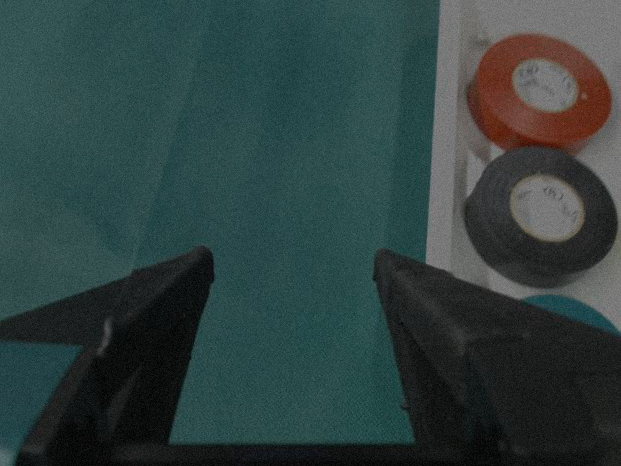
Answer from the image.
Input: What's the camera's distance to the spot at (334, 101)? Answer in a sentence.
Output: Measured from the camera, the spot at (334, 101) is 34.8 cm away.
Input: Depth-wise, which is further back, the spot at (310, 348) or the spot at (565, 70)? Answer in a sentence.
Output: Of the spot at (310, 348) and the spot at (565, 70), the more distant from the viewpoint is the spot at (565, 70).
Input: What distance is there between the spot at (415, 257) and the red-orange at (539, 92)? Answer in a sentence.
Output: The segment joining the spot at (415, 257) and the red-orange at (539, 92) has a length of 13.0 cm.
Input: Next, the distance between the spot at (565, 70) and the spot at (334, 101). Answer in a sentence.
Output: The vector from the spot at (565, 70) to the spot at (334, 101) has a length of 12.8 cm.
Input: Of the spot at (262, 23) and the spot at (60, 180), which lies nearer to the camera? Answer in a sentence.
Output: Between the spot at (262, 23) and the spot at (60, 180), the one closer to the camera is the spot at (60, 180).
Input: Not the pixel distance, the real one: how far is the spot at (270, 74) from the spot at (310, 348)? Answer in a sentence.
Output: Going straight from the spot at (270, 74) to the spot at (310, 348) covers 15.8 cm.
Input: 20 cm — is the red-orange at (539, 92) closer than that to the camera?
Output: no
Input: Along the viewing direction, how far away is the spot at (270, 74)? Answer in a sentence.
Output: The spot at (270, 74) lies at roughly 35.3 cm from the camera.
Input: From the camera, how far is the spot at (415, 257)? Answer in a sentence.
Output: The estimated depth of the spot at (415, 257) from the camera is 31.1 cm.
